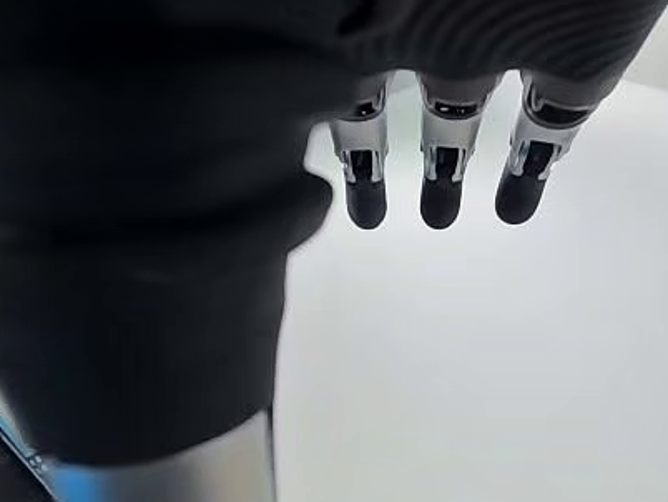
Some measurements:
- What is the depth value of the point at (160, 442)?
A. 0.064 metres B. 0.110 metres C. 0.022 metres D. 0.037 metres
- A
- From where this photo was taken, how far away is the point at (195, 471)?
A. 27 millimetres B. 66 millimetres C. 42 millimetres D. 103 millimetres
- B
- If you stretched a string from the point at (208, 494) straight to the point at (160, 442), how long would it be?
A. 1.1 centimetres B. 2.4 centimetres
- A
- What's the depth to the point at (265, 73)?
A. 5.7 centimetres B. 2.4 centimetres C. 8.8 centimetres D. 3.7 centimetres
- A
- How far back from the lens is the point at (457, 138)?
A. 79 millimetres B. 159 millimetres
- B
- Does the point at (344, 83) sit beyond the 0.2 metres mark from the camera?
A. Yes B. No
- B
